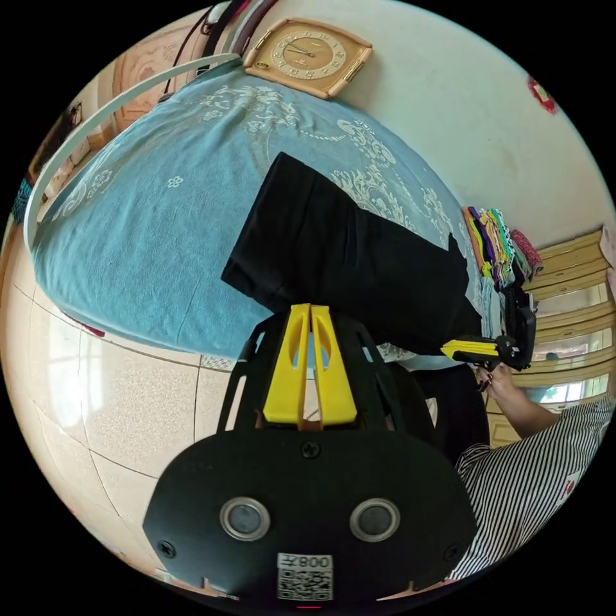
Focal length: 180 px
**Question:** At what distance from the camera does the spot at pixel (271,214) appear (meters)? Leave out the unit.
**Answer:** 0.241

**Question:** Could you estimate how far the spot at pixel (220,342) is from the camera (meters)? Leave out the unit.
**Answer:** 0.276

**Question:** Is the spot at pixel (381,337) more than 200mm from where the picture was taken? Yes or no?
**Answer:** yes

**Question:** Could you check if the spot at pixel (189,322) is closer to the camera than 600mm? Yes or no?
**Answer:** yes

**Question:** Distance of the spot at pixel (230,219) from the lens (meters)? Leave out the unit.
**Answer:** 0.287

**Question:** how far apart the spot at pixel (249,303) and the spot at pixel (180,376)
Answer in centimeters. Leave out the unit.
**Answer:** 90.5

